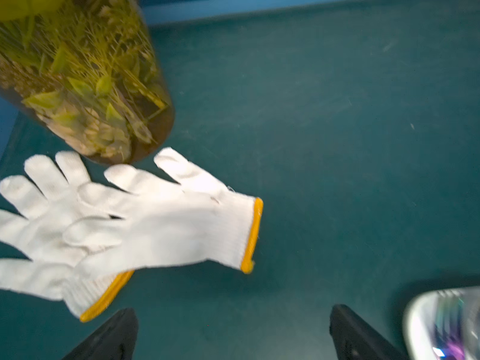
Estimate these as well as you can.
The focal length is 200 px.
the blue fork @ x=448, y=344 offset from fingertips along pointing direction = 31 millimeters
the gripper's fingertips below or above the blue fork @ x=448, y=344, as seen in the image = above
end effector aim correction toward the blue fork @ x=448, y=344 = 176 millimeters to the right and 94 millimeters down
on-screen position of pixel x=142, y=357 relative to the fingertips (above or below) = below
